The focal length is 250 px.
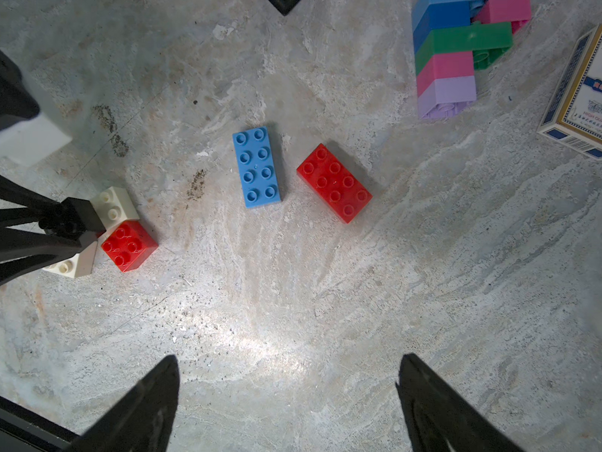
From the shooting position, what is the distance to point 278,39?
0.242m

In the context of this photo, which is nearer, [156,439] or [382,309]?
[156,439]

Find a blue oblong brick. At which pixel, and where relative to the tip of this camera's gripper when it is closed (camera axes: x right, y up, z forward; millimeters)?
(257, 168), offset (-33, 97, 124)

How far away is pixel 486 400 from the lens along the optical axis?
0.785ft

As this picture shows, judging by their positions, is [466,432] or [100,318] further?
[100,318]

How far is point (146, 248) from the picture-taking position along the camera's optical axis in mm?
220

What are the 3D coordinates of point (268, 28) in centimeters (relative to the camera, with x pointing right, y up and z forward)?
(-3.2, 17.8, 24.1)

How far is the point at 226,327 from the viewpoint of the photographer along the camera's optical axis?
0.779ft

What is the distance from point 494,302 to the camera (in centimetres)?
24.0

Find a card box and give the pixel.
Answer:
(589, 90)

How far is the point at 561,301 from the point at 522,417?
102mm

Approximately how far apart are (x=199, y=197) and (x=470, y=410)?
0.231 metres

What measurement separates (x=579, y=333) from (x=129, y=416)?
34.3cm

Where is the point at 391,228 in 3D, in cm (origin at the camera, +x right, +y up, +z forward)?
(8.2, -0.2, 23.9)

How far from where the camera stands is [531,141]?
0.794 ft

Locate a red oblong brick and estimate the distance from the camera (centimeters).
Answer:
(335, 183), 22.0 centimeters

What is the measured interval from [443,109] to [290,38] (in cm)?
15.4

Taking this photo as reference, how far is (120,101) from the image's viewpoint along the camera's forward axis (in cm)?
23.6

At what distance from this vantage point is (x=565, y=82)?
0.233 m
